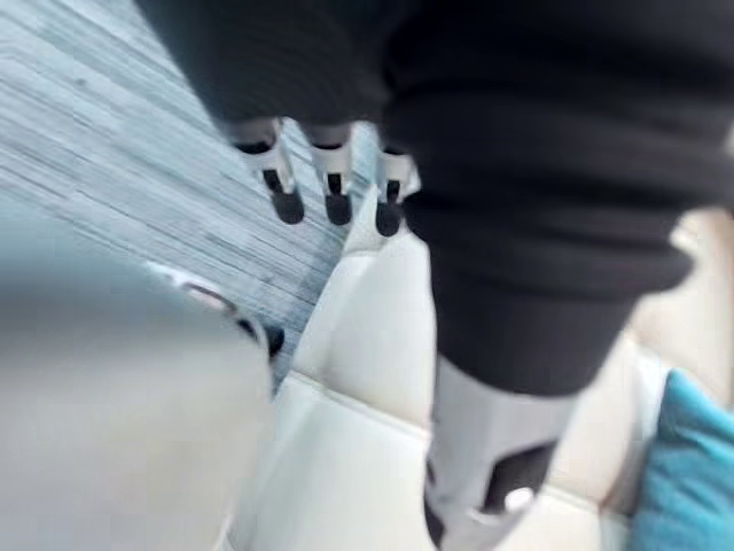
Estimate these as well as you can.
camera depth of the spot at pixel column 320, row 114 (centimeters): 6.9
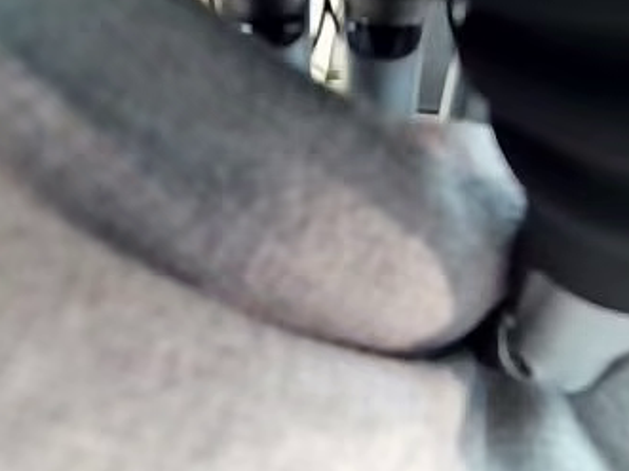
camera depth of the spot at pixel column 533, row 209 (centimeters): 7.2
